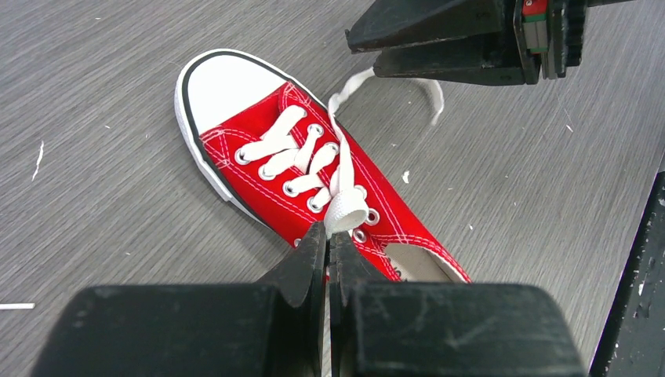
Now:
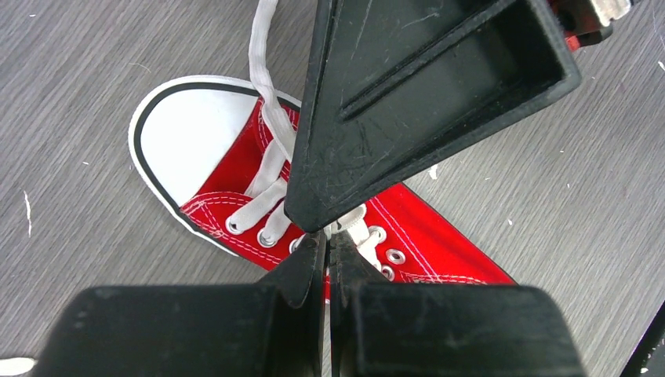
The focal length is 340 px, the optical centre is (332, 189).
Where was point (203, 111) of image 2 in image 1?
[231, 80]
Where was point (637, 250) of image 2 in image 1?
[577, 265]
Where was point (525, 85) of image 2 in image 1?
moved
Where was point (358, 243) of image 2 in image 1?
[348, 190]
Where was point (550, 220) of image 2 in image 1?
[503, 230]
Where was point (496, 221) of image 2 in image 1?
[459, 225]
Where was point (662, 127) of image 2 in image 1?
[577, 170]
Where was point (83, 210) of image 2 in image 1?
[92, 165]
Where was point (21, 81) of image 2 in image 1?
[72, 59]
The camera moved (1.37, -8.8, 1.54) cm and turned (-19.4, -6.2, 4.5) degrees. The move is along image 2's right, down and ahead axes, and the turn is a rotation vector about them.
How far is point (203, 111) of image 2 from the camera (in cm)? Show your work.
Match in image 1: (231, 80)
Lens distortion: small
Corrected for the turn = (231, 80) rotated by (19.4, 6.2, -4.5) degrees = (241, -54)
Parallax in y = -54 − 111 = -165 px
Pixels from centre = -54 − 189 = -243 px
Depth = (focal length × move down − pixels from centre × move ahead) ÷ parallax = (340 × (-8.8) − (-243) × 1.54) ÷ (-165) = (-2992 − (-374.22)) ÷ (-165) = -2617.78 ÷ (-165) = 15.9 cm
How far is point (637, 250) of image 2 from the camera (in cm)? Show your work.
Match in image 1: (577, 265)
Lens distortion: small
Corrected for the turn = (577, 265) rotated by (19.4, 6.2, -4.5) degrees = (636, 127)
Parallax in y = 127 − 250 = -123 px
Pixels from centre = 127 − 189 = -62 px
Depth = (focal length × move down − pixels from centre × move ahead) ÷ parallax = (340 × (-8.8) − (-62) × 1.54) ÷ (-123) = (-2992 − (-95.48)) ÷ (-123) = -2896.52 ÷ (-123) = 23.5 cm
